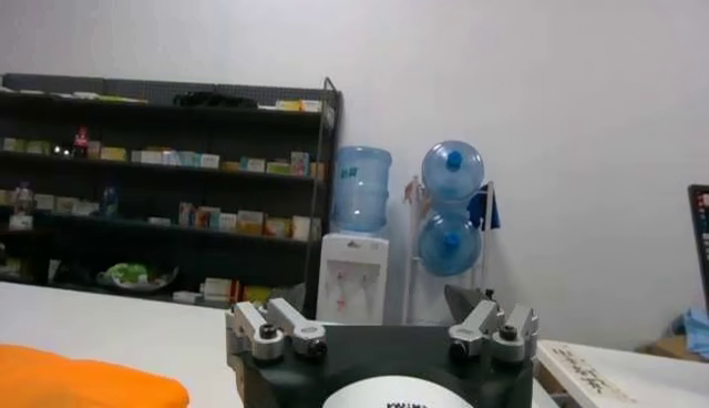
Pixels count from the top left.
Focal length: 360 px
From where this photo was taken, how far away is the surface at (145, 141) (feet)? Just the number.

7.1

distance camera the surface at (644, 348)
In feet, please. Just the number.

5.9

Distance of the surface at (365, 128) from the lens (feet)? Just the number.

6.6

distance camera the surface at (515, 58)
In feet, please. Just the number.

6.2

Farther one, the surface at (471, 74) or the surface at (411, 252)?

surface at (471, 74)

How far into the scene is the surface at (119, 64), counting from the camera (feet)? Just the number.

7.2

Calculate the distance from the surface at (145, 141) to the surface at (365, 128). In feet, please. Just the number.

4.3

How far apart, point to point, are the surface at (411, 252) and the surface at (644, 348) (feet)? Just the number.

4.3

